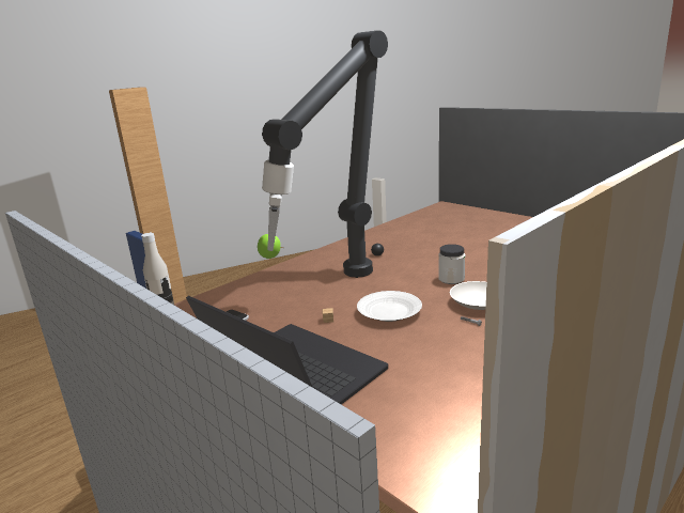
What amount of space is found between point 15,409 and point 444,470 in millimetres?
2222

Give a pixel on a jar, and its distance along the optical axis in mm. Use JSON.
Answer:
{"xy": [451, 264], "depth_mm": 1435}

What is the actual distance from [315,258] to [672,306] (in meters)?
1.021

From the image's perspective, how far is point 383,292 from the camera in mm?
1395

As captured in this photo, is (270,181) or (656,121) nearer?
(270,181)

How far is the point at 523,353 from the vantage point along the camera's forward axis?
0.579m

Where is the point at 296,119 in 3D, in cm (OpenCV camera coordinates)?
(-11.0, -33.3, 124.6)

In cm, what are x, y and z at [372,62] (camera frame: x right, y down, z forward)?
(8.3, -52.6, 139.4)

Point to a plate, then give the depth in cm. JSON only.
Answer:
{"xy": [389, 306], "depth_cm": 135.3}

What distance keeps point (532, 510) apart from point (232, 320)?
57.3 centimetres

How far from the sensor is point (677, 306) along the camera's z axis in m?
1.103

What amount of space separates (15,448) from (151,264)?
1.327m

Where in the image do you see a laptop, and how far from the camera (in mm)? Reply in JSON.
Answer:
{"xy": [315, 352], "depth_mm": 1150}

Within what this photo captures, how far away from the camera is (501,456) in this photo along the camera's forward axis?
1.972 feet

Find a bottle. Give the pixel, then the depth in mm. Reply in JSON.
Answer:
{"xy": [155, 269], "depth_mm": 1326}

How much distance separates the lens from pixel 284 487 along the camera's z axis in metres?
0.514

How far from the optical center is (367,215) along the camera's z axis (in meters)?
1.503

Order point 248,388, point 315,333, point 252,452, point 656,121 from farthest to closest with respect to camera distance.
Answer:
point 656,121 > point 315,333 > point 252,452 > point 248,388

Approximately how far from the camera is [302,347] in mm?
1170

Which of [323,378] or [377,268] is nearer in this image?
[323,378]

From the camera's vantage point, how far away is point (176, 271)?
268.4cm
